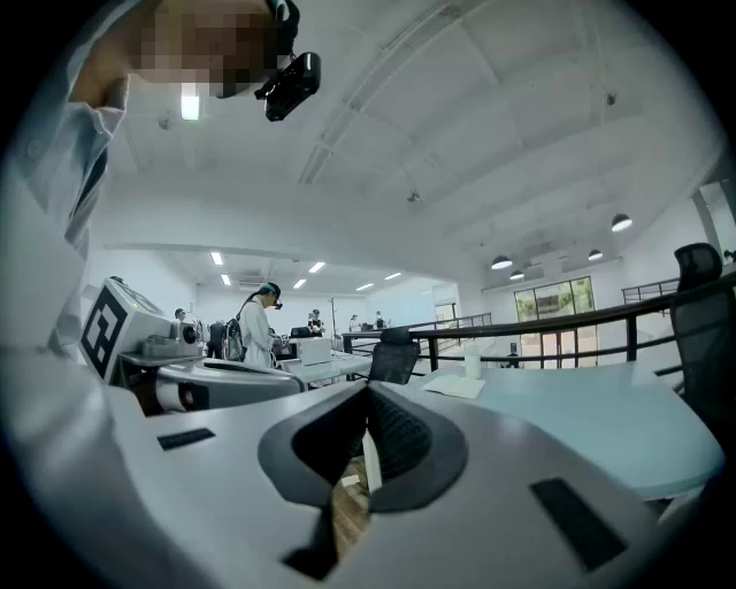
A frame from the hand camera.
- Roughly how much farther back than the notebook at [458, 387] is the surface at [435, 361], in metres? Roughly is fine.
- 0.6 m.
- What's the camera's distance to the surface at [328, 153], in metres? Roughly is fine.
- 1.9 m.
- From where this photo was taken, how far away is the surface at [488, 266], in metres? Roughly is fine.
- 6.4 m.
